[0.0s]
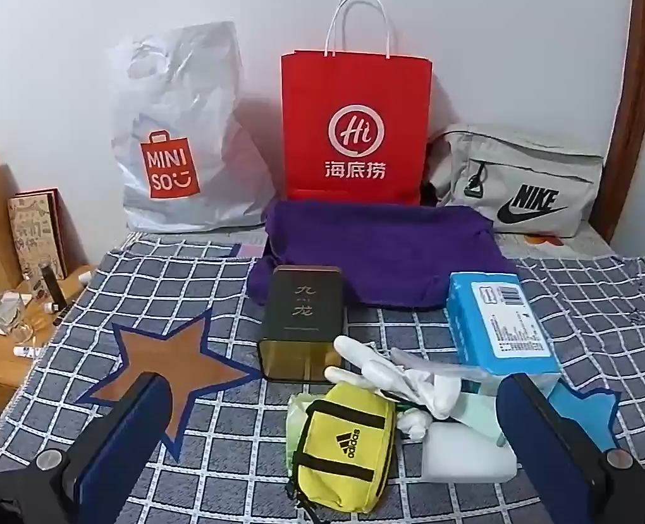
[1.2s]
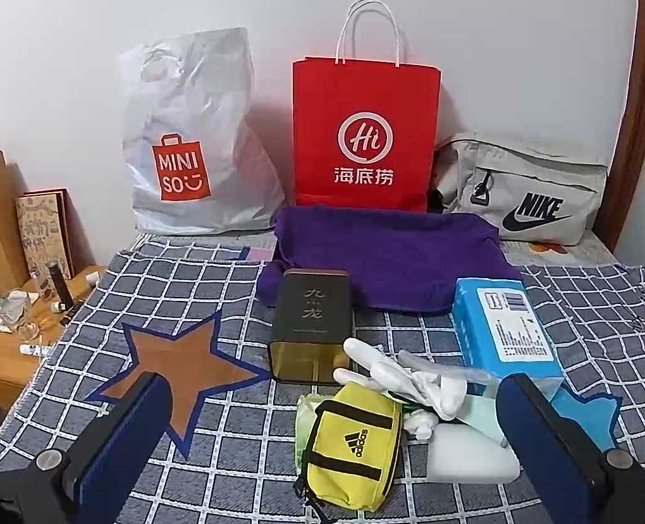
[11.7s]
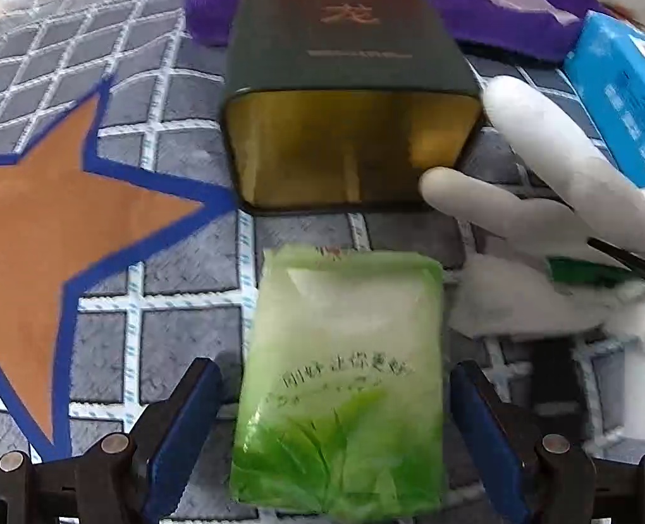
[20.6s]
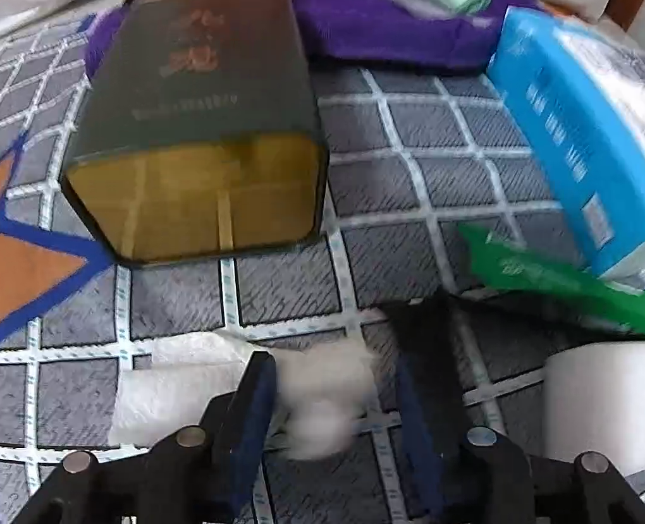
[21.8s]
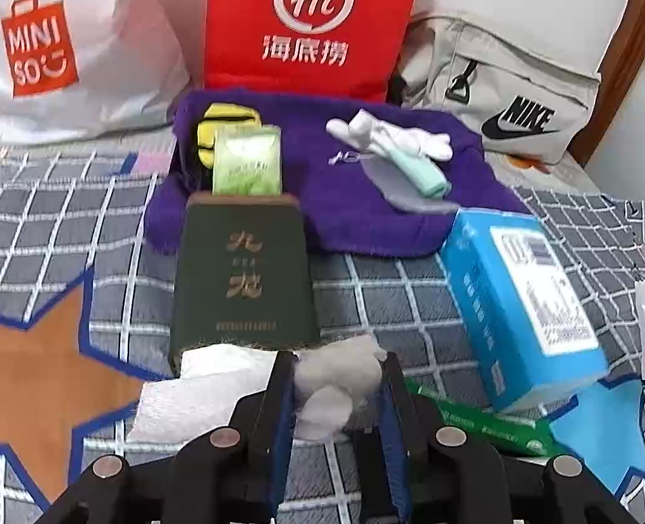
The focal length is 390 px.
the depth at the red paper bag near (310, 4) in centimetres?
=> 34.9 cm.
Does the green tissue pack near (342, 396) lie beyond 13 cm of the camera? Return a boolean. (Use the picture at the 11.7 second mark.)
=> False
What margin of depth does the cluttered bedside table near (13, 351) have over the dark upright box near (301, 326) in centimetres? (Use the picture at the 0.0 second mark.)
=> 21.4 cm.
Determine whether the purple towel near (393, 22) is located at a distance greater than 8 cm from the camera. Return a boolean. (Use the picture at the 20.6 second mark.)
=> True
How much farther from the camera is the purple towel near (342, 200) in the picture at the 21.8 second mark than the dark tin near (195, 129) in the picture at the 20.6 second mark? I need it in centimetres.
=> 25.5 cm.
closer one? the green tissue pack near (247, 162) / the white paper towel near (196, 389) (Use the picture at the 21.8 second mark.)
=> The white paper towel.
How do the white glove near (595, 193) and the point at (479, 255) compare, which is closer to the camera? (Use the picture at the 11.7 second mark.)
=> The white glove near (595, 193).
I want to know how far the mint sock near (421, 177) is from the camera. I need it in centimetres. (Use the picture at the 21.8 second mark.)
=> 35.5 cm.
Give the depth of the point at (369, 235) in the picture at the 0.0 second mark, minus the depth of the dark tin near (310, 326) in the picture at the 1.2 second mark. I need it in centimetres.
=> 22.7 cm.
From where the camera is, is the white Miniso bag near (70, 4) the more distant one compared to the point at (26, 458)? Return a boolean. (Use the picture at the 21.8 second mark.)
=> True
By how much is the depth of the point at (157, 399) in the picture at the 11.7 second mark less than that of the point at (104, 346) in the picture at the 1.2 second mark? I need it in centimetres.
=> 28.7 cm.
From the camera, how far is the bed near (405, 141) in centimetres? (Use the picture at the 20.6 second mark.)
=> 18.3 cm.
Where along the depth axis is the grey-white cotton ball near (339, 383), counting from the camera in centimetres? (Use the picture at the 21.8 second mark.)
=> 11.0 cm.
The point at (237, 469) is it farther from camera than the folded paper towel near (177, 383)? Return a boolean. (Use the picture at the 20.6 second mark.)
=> False
